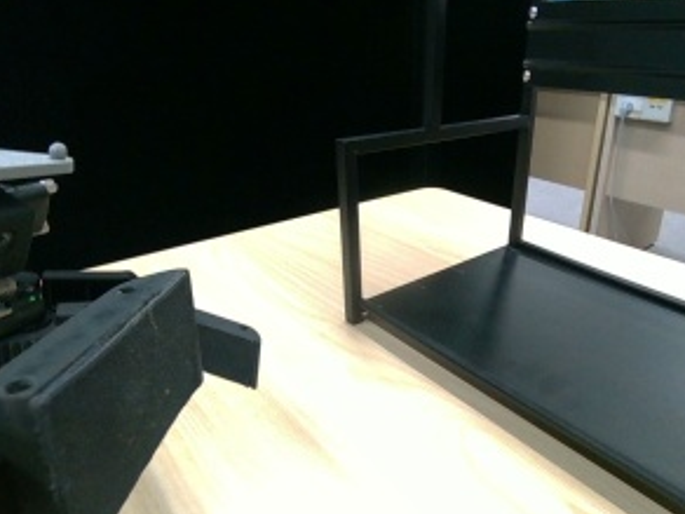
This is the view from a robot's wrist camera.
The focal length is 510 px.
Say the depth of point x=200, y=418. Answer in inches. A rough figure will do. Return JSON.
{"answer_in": 12}
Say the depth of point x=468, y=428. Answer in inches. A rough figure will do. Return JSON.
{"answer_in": 11}
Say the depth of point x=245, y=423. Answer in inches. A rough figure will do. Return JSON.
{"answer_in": 12}
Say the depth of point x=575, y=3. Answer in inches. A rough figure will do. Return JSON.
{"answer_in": 14}
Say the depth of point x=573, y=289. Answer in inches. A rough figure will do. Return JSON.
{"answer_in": 15}
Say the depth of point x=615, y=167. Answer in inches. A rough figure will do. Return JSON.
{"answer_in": 62}
